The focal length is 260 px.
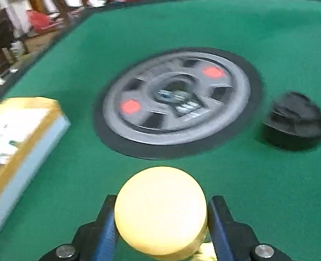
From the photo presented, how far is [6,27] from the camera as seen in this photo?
5.199 feet

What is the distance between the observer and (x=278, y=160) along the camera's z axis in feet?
0.775

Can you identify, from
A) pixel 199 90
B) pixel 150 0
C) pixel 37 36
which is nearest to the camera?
pixel 199 90

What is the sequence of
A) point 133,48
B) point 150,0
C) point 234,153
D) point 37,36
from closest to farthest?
point 234,153 < point 133,48 < point 150,0 < point 37,36

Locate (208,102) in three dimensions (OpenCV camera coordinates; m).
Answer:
(0.061, -0.036, 0.320)

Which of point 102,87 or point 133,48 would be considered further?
point 133,48

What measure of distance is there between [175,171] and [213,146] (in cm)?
16.3

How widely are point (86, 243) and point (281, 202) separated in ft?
0.605

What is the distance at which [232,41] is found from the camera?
0.418 metres

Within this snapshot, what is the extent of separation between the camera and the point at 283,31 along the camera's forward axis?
0.409 metres

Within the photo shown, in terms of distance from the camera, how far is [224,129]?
0.283m

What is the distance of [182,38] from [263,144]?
291mm

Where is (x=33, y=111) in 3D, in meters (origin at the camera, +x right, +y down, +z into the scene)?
(-0.196, -0.030, 0.361)

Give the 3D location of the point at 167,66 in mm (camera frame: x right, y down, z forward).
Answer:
(11, -103, 404)

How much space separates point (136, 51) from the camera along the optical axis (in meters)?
0.472

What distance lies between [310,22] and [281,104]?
308 mm

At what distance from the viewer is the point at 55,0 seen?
4.246 ft

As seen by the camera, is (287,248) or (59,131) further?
(59,131)

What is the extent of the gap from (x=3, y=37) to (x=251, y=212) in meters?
2.041

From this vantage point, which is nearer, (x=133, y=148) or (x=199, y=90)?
(x=133, y=148)

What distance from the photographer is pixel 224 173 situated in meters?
0.244

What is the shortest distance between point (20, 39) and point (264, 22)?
288.2cm

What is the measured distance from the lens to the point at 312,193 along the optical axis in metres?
0.201
